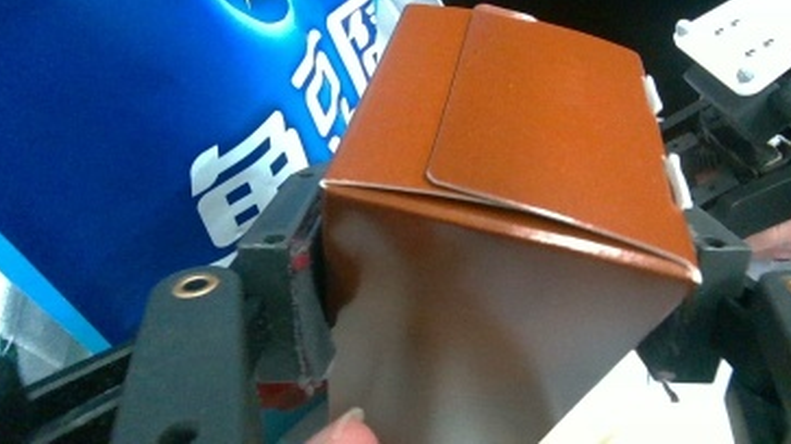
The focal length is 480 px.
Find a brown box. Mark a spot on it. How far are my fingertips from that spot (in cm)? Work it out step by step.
Where the fingertips would meet: pixel (469, 191), depth ≈ 11.2 cm
Brown box: pixel (508, 216), depth ≈ 6.9 cm
Ahead = object depth − fingertip depth = 6.9 − 11.2 = -4.3 cm
Right of the fingertips ≈ 0.2 cm
Down from the fingertips ≈ 0.3 cm
Total distance = √(ahead² + right² + down²) = √((-4.3)² + 0.2² + 0.3²) = 4.3 cm
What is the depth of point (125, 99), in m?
0.082
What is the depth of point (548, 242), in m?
0.068
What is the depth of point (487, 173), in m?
0.073
